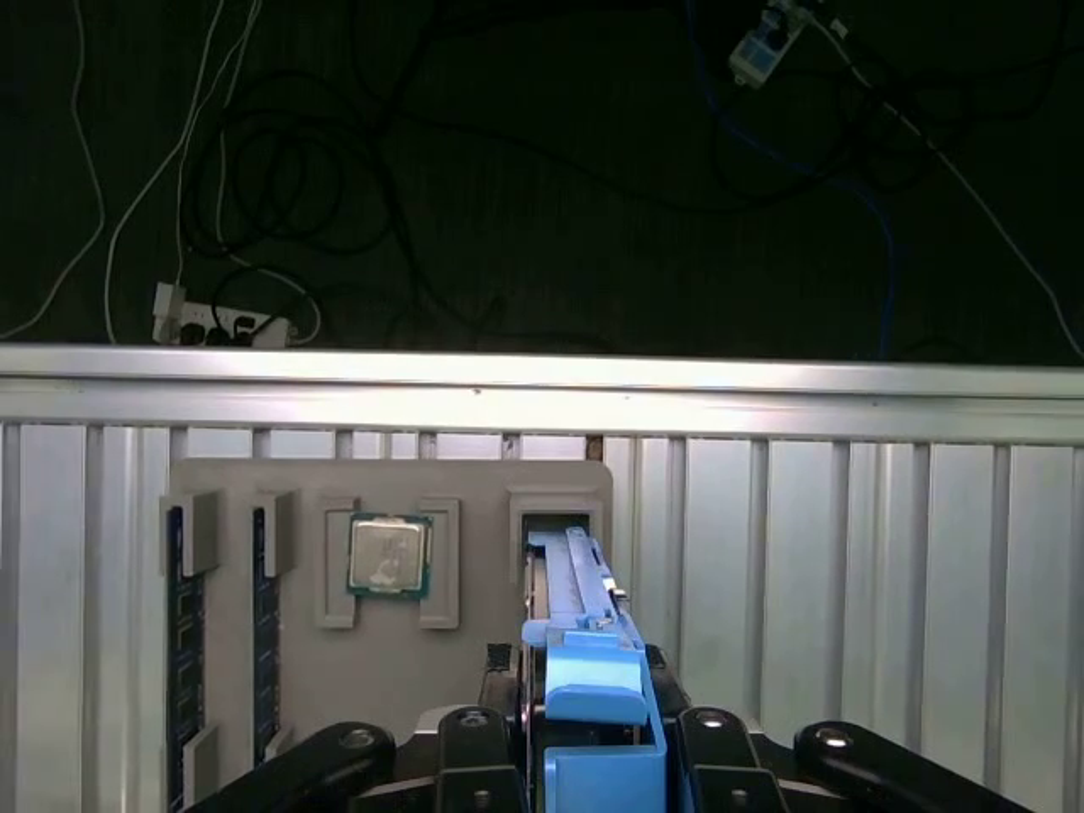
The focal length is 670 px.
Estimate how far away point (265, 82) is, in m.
1.131
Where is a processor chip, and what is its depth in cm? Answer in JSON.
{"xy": [390, 546], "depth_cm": 30.0}
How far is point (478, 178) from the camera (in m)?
1.134
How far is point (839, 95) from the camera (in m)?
1.137
